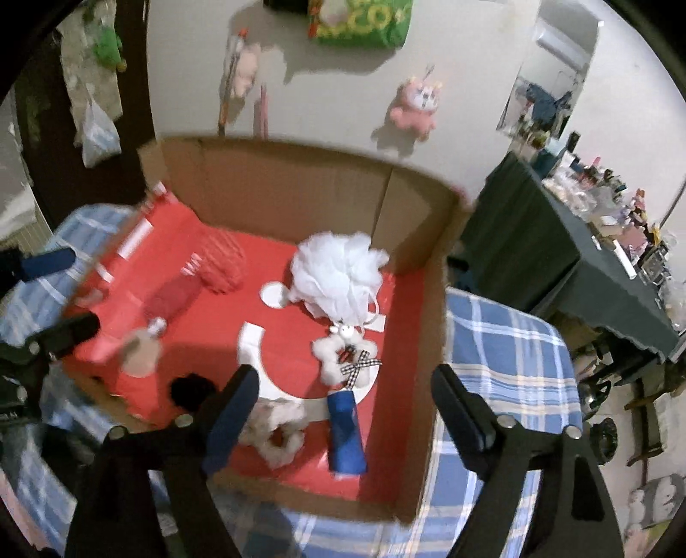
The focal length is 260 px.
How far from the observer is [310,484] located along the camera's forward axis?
0.581 feet

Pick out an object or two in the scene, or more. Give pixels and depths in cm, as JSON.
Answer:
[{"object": "blue plaid blanket", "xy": [502, 344], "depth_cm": 28.4}, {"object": "dark cloth", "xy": [536, 240], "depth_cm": 61.8}, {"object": "big cardboard box", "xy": [300, 189], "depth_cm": 25.7}]

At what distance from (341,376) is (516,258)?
77.5 cm

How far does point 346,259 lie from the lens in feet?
0.786

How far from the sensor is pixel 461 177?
3.317 feet

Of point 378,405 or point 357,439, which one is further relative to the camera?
point 378,405

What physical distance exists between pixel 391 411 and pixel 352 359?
61 mm

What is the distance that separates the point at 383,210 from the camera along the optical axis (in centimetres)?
25.4

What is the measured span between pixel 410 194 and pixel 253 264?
19.3cm

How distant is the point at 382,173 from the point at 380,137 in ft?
3.065

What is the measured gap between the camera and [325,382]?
23.1 centimetres

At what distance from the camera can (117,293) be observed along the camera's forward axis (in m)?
0.219

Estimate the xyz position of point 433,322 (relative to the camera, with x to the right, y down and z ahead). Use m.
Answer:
(0.078, 0.021, 0.220)

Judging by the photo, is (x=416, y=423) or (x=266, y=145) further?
(x=266, y=145)

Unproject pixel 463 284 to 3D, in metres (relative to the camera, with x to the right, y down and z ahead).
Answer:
(0.546, -0.060, 1.112)

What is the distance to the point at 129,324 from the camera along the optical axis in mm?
222

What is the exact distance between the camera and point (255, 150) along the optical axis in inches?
8.98

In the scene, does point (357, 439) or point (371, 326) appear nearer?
point (357, 439)
